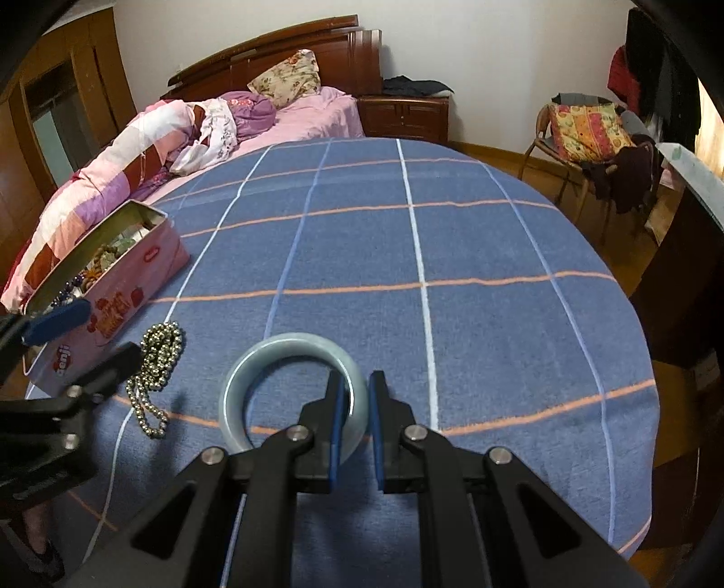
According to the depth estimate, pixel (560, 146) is 78.3 cm from the camera.
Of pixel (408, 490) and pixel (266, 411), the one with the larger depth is pixel (266, 411).
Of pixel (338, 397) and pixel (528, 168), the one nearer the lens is pixel (338, 397).
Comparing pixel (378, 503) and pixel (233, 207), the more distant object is pixel (233, 207).
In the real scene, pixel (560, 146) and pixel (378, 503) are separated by 136.4 cm, point to point.
